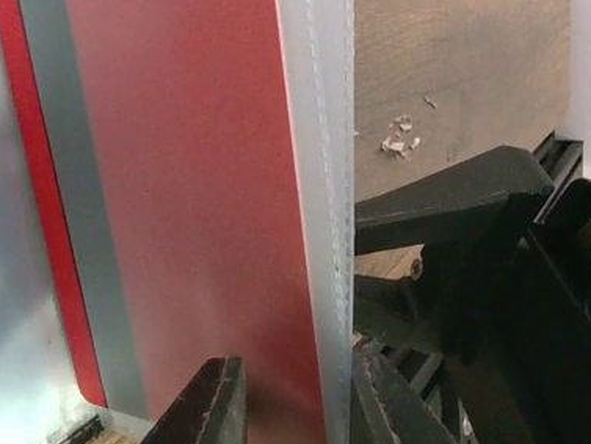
Question: Tell me how far into the scene the point at column 76, row 170 sits, measured from the camera.
A: 10.5 centimeters B: 21.6 centimeters C: 44.1 centimeters D: 5.1 centimeters
Answer: A: 10.5 centimeters

Question: Between the point at column 201, row 319 and the point at column 540, row 276, what's closest to the camera?
A: the point at column 540, row 276 B: the point at column 201, row 319
Answer: B: the point at column 201, row 319

Question: Which is at a greater distance from the camera, the point at column 44, row 283 or the point at column 218, row 242?
A: the point at column 218, row 242 B: the point at column 44, row 283
Answer: B: the point at column 44, row 283

